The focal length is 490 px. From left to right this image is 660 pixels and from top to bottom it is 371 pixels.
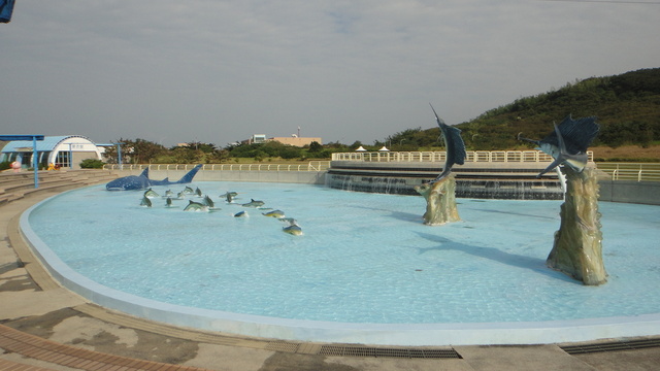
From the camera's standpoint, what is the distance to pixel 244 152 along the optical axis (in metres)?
75.9

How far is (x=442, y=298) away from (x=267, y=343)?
145 inches

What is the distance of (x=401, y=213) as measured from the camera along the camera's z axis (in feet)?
61.9

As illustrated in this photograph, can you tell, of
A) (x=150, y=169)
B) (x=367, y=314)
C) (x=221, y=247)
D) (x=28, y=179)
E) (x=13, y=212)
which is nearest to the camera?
(x=367, y=314)

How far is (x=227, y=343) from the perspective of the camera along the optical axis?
5668mm

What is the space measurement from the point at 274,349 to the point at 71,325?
273cm

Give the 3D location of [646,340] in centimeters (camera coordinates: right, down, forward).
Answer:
(375, 184, 579)

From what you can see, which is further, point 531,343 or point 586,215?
point 586,215

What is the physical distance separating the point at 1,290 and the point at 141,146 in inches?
2049

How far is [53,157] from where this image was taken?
5197cm

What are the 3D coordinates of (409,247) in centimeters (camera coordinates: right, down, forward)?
(203, 159, 1241)

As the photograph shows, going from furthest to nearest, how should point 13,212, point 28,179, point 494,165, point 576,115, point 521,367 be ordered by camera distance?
point 576,115, point 28,179, point 494,165, point 13,212, point 521,367

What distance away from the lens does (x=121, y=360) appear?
5.05m

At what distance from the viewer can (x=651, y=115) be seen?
60.5 metres

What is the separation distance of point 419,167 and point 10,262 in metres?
20.0

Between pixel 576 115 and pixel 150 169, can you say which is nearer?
pixel 150 169

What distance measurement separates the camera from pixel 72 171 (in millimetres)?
38906

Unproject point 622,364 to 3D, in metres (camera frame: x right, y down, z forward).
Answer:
(3.05, 1.87, 5.09)

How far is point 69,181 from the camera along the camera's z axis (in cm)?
3356

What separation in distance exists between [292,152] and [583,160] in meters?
62.9

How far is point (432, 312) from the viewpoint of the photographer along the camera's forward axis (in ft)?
24.9

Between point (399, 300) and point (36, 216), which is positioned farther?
point (36, 216)

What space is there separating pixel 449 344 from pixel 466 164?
2015 cm
